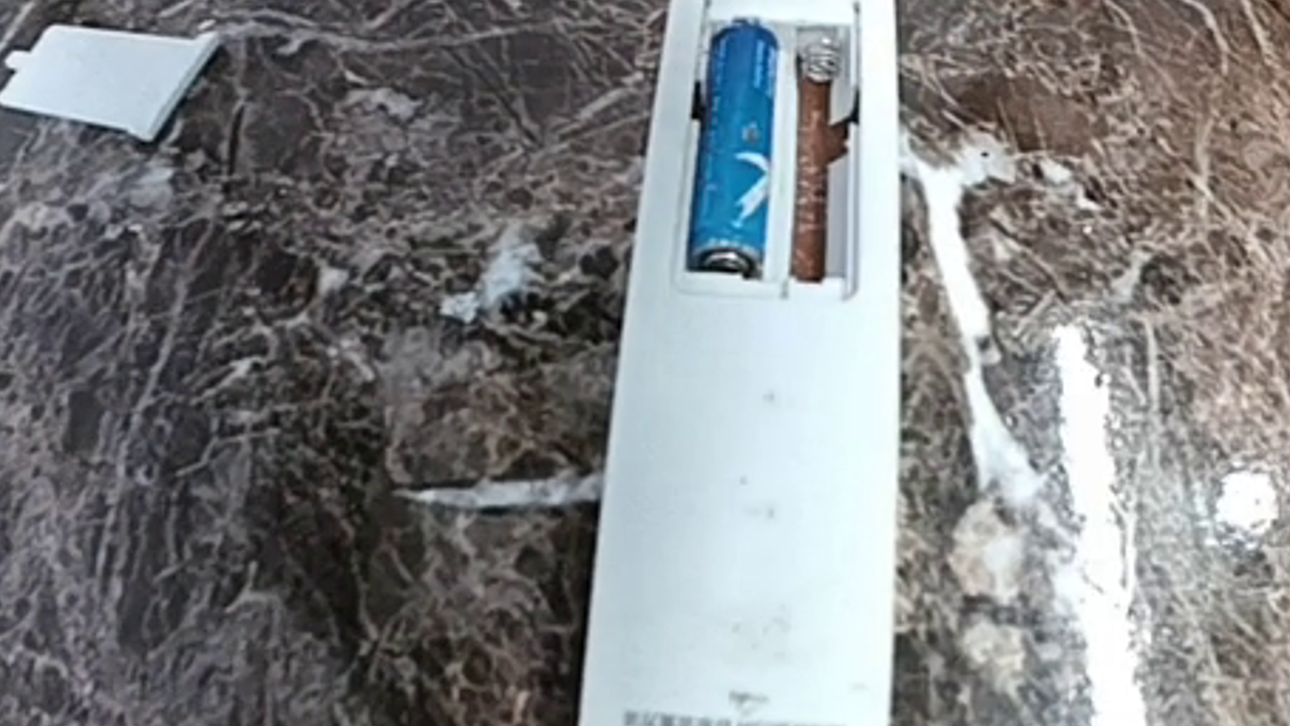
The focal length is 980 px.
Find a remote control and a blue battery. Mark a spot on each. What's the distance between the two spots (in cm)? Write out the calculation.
Remote control: at (747, 543), depth ≈ 11.2 cm
Blue battery: at (738, 146), depth ≈ 13.0 cm
Difference in the image plane ≈ 5.4 cm
Depth difference = 13.0 − 11.2 = 1.8 cm
Straight-line distance = √(difference in the image plane² + depth difference²) = √(5.4² + 1.8²) = 5.7 cm
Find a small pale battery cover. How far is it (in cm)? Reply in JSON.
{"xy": [109, 77], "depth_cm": 16.8}
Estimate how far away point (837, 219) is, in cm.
12.6
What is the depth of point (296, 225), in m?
0.154
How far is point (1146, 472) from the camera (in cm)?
13.4
